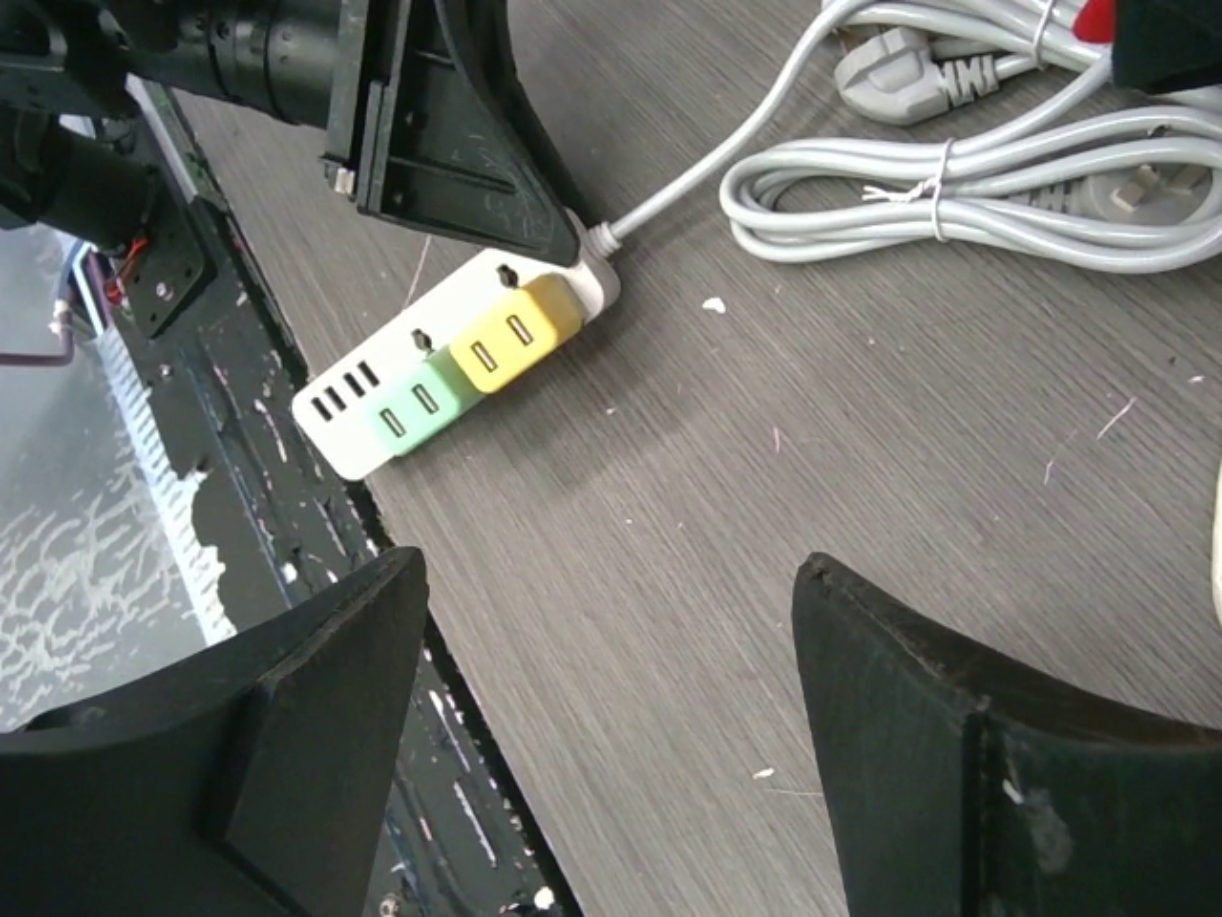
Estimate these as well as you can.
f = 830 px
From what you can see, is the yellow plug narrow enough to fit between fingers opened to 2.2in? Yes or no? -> Yes
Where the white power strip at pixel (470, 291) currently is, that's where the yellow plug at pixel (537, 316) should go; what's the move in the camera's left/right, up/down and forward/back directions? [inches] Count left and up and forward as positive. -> [1.1, 0.5, 0.7]
